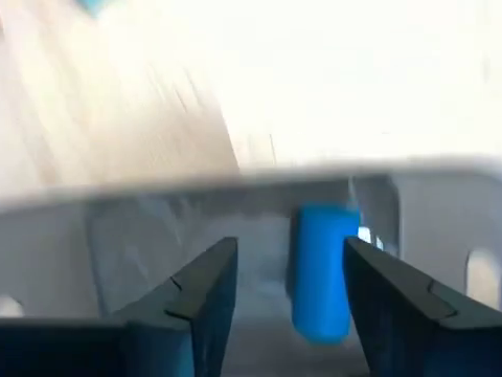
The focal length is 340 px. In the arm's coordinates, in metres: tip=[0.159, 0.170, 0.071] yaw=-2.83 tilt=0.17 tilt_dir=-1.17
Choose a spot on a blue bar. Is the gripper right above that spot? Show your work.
Blue bar: pixel (324, 272)
Going straight down, the gripper lands at: (278, 197)
Gap right in the picture ≈ 0.024 m
Gap up in the picture ≈ -0.036 m
Picture right, in the arm's axes = (cos(yaw), sin(yaw)) = (cos(-2.83), sin(-2.83)) = (-0.952, -0.307)
Picture up, in the arm's axes = (-sin(yaw), cos(yaw)) = (0.307, -0.952)
Move = gap right × picture right + gap up × picture up = 0.024 × (-0.952, -0.307) + (-0.036) × (0.307, -0.952) = (-0.034, 0.027) m
Target = tip + move = (0.159, 0.170) + (-0.034, 0.027) = (0.125, 0.197) m
Length of the move = √((-0.034)² + 0.027²) = 0.043 m
Lined up (within 0.02 m)? 0.043 ≥ 0.02, so no
